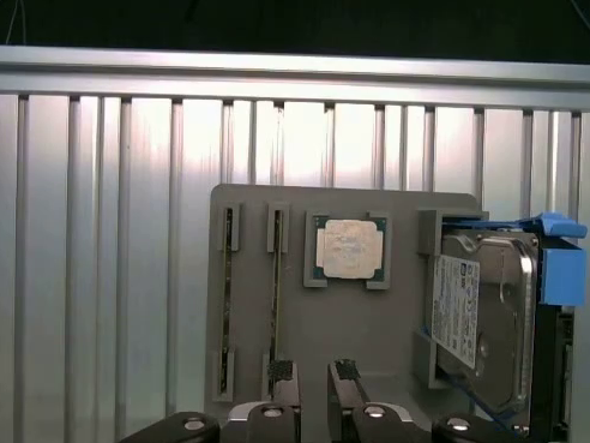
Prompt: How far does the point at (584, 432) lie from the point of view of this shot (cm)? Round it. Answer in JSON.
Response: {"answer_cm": 38}

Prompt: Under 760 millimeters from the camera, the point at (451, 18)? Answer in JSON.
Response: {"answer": false}

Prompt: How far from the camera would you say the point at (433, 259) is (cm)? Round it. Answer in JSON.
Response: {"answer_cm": 35}

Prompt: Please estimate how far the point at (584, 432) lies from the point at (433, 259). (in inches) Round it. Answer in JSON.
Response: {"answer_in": 8}

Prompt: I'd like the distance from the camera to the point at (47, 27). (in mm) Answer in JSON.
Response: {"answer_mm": 1149}

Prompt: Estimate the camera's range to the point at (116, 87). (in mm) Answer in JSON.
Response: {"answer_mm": 364}

